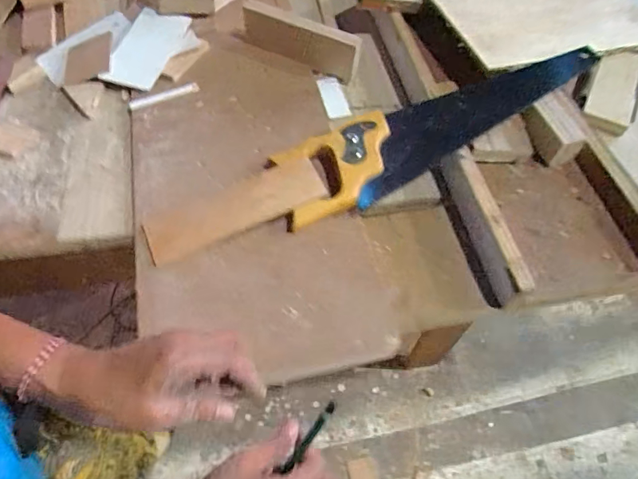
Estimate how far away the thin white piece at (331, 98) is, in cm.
55.5
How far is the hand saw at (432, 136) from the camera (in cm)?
50.3
